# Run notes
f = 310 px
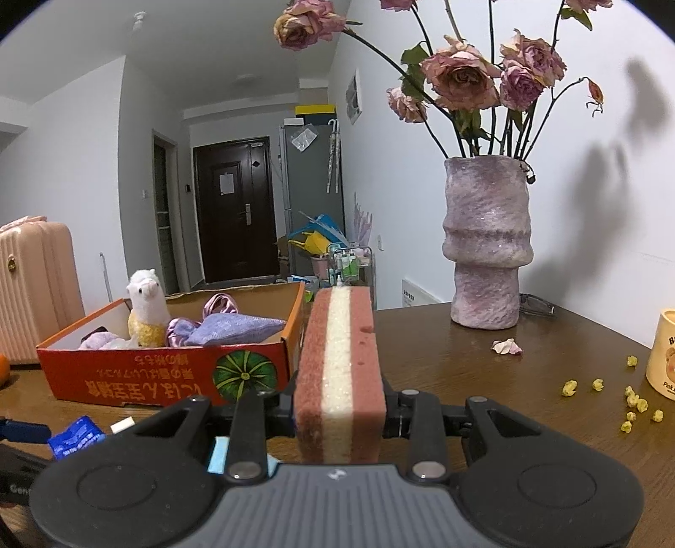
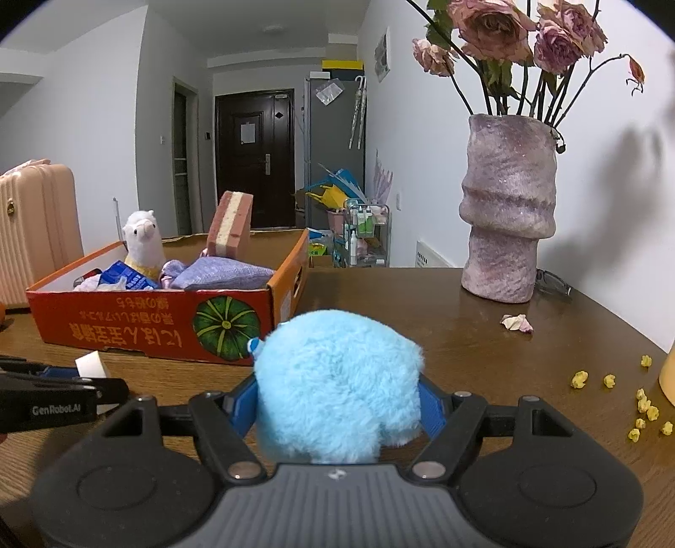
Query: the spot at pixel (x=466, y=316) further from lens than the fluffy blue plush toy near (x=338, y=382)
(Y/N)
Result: Y.
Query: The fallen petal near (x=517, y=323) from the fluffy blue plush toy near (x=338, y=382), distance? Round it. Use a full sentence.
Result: The fallen petal near (x=517, y=323) and the fluffy blue plush toy near (x=338, y=382) are 11 in apart.
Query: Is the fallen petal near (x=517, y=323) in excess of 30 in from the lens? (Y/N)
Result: N.
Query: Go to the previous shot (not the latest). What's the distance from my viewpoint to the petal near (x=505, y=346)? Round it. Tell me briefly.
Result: The petal near (x=505, y=346) is at a depth of 13 in.
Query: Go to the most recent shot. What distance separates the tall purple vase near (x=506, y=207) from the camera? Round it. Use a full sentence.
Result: The tall purple vase near (x=506, y=207) is at a depth of 13 in.
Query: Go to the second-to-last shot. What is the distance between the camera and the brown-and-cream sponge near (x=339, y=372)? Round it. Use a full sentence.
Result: Seen from the camera, the brown-and-cream sponge near (x=339, y=372) lies at a depth of 4 in.
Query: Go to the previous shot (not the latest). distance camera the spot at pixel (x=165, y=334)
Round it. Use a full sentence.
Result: The range from the camera to the spot at pixel (x=165, y=334) is 16 in.
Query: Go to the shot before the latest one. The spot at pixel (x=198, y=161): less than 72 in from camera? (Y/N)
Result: N.
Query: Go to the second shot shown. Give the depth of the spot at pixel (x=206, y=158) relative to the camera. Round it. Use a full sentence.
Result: From where the picture was taken, the spot at pixel (x=206, y=158) is about 150 in away.
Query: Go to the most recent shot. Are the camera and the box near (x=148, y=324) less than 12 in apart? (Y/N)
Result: Y.
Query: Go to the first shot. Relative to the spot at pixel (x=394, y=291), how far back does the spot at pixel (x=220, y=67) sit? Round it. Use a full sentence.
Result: With the spot at pixel (x=394, y=291) set to zero depth, the spot at pixel (x=220, y=67) sits at 37 in.
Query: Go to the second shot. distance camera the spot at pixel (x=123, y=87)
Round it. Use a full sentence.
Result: The camera sees the spot at pixel (x=123, y=87) at a depth of 67 in.
